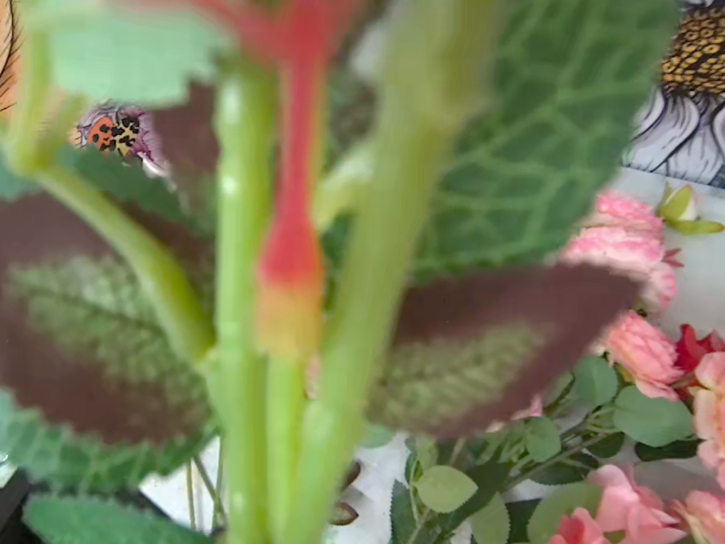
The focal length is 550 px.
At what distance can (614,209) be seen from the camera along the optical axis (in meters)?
0.470

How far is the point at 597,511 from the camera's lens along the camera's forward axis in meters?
0.394

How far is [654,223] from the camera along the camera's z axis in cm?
47.1

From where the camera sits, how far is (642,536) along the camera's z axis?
38.9 cm

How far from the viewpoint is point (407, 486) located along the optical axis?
0.444 m

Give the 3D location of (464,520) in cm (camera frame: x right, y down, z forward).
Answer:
(6.9, 16.7, 43.6)

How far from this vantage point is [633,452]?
44.3cm

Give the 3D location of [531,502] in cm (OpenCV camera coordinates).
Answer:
(11.7, 15.5, 44.4)

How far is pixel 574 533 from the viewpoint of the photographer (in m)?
0.379

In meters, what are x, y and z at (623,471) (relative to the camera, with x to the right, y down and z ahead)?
(0.174, 0.126, 0.434)

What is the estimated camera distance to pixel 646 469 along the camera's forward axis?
0.432 meters

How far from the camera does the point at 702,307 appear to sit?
0.482 meters
